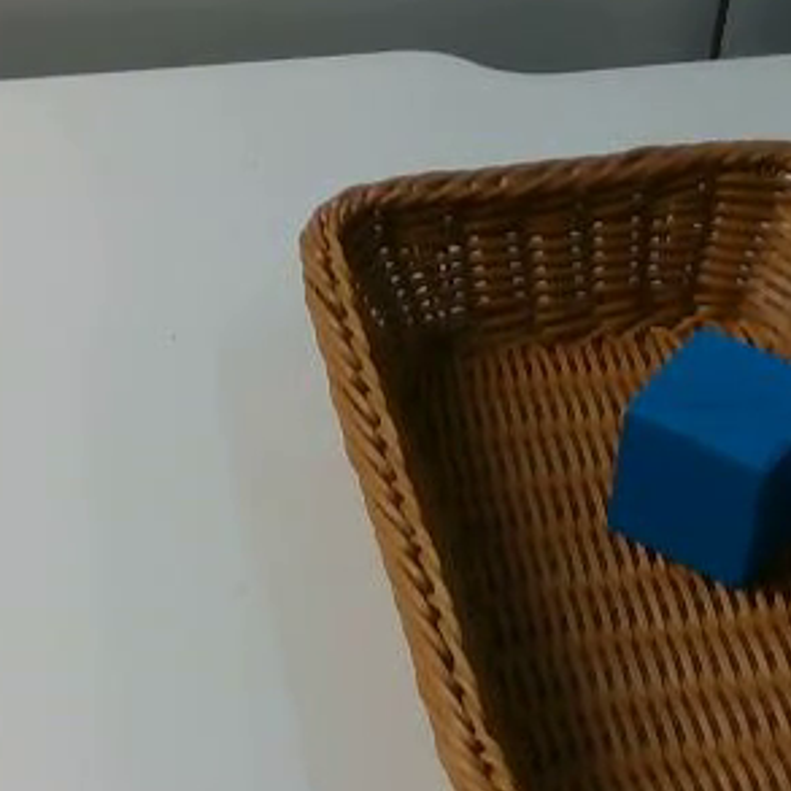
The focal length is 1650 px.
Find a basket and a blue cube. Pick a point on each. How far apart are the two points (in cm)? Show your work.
Basket: pixel (398, 530), depth ≈ 46.7 cm
Blue cube: pixel (719, 454), depth ≈ 49.0 cm
Difference across the image ≈ 9.8 cm
Depth difference = 49.0 - 46.7 = 2.3 cm
Straight-line distance = sqrt(difference across the image^2 + depth difference^2) = sqrt(9.8^2 + 2.3^2) = 10.1 cm
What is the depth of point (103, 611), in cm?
53.7
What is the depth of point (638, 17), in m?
0.810
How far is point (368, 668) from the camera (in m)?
0.520
